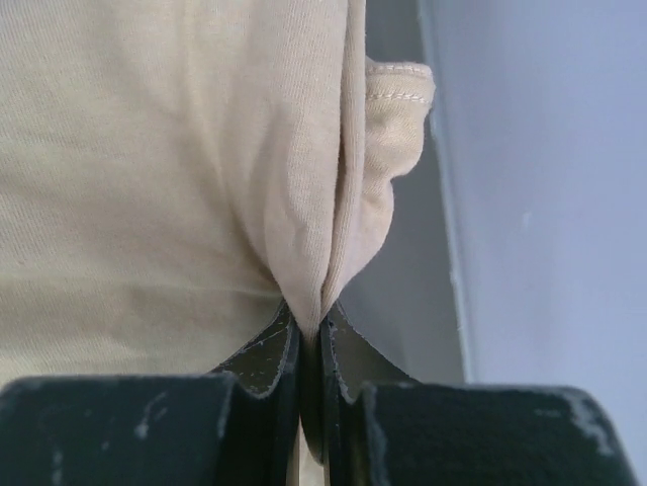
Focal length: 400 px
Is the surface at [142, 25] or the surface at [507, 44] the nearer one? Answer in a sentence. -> Looking at the surface at [142, 25] and the surface at [507, 44], what sits nearer the lens is the surface at [142, 25].
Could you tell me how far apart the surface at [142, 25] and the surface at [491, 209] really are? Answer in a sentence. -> A string stretched from the surface at [142, 25] to the surface at [491, 209] would measure 17.4 centimeters.
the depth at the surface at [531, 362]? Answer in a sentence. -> The distance between the lens and the surface at [531, 362] is 21.3 centimeters.
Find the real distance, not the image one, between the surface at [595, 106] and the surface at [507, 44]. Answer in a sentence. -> Measured point to point, the surface at [595, 106] and the surface at [507, 44] are 4.9 centimeters apart.
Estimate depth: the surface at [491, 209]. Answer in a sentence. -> In this image, the depth of the surface at [491, 209] is roughly 20.5 centimeters.
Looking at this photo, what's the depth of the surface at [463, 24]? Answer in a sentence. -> From the lens, the surface at [463, 24] is about 18.7 centimeters away.
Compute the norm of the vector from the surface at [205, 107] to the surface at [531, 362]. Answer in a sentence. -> The straight-line distance between the surface at [205, 107] and the surface at [531, 362] is 20.5 centimeters.
